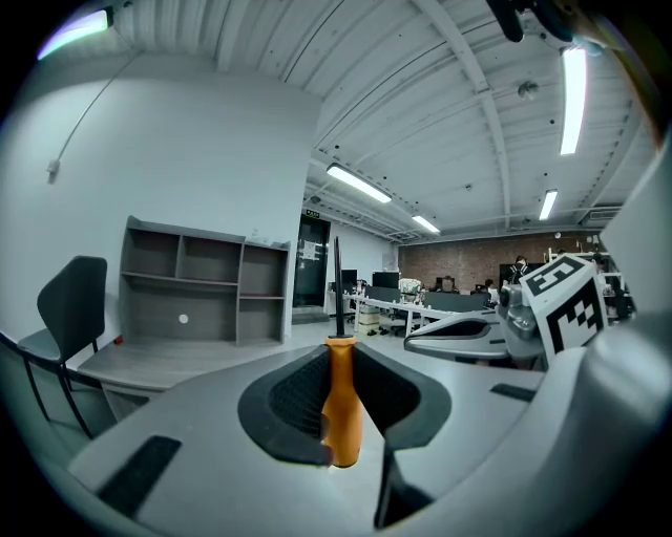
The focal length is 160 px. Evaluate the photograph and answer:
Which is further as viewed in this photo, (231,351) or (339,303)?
(231,351)

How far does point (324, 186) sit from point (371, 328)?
295.7cm

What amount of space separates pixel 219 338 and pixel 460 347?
1.060m

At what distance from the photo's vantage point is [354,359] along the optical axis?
0.098 meters

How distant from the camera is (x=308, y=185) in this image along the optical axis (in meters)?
2.645

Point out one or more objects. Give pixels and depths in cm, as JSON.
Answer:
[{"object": "screwdriver", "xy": [341, 410], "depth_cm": 9.2}]

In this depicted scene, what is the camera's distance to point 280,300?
92.7 cm

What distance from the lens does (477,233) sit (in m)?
3.740

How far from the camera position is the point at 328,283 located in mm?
4303

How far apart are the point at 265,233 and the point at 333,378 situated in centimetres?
90.8

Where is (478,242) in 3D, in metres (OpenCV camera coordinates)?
(4.140, -0.717, 3.780)

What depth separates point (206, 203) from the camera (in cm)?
71.0

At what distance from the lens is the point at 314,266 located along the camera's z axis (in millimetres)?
4227

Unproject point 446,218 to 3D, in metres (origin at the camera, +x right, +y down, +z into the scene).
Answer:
(2.886, -1.290, 3.657)

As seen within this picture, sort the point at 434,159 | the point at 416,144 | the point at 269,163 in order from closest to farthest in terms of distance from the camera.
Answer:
the point at 269,163 < the point at 416,144 < the point at 434,159

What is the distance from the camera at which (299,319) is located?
3.532 meters

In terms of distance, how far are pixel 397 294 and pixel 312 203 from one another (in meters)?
2.828

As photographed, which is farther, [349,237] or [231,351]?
[349,237]
